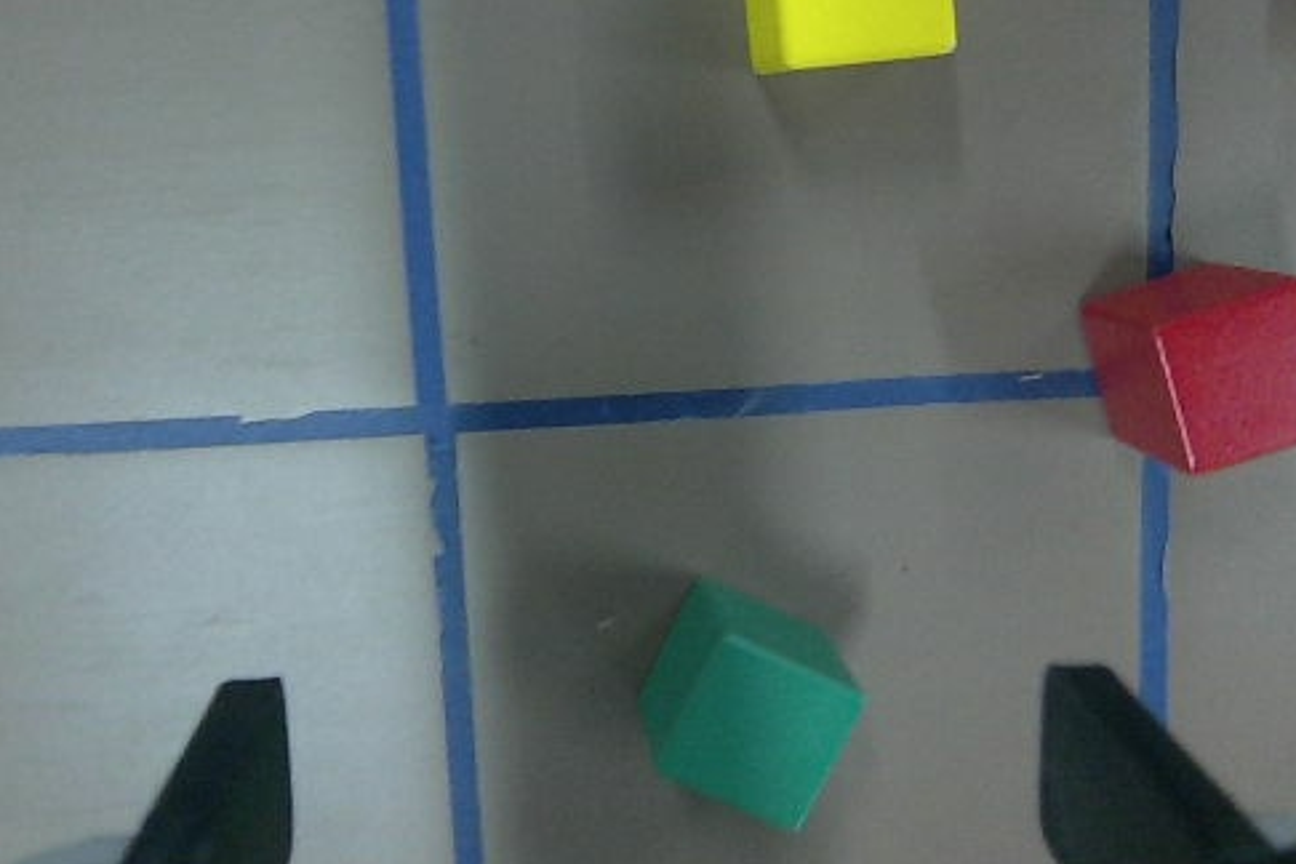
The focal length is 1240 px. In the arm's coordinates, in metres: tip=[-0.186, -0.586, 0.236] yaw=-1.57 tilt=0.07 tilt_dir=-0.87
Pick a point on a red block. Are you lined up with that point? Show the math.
Red block: pixel (1212, 364)
Going straight down, the gripper lands at: (562, 385)
Error right in the picture ≈ 0.186 m
Error up in the picture ≈ 0.008 m
Picture right, in the arm's axes = (cos(yaw), sin(yaw)) = (cos(-1.57), sin(-1.57)) = (0.001, -1.000)
Picture up, in the arm's axes = (-sin(yaw), cos(yaw)) = (1.000, 0.001)
Move = error right × picture right + error up × picture up = 0.186 × (0.001, -1.000) + 0.008 × (1.000, 0.001) = (0.008, -0.186) m
New position = tip + move = (-0.186, -0.586) + (0.008, -0.186) = (-0.178, -0.772) m
Distance to move = √(0.008² + (-0.186)²) = 0.186 m
Lined up (within 0.02 m)? 0.186 ≥ 0.02, so no
